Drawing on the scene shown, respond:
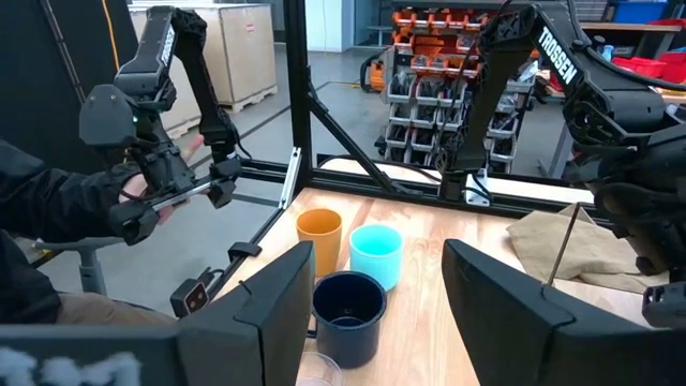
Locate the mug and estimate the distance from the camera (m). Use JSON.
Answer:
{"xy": [348, 311], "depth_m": 0.504}

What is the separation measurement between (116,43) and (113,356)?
2.739 metres

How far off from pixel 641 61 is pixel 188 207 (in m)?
3.050

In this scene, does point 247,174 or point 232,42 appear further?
point 232,42

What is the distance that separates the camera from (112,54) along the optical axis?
2.177 m

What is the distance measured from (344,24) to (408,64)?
403.9 centimetres

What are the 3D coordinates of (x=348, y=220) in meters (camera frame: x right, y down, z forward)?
(0.010, 0.056, 0.757)

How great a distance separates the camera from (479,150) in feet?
2.322

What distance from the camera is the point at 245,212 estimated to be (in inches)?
92.36

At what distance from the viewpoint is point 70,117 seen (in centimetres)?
204.0

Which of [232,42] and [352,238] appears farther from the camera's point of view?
[232,42]

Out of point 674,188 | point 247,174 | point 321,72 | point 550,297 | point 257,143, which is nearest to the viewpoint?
point 550,297

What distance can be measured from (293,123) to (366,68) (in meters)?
4.349

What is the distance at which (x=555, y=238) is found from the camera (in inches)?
25.04

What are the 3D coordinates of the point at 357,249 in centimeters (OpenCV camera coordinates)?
(2.0, 8.3, 52.9)

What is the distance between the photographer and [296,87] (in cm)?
74.9

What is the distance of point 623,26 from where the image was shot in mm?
3319

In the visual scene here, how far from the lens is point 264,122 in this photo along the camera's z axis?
3.780 meters
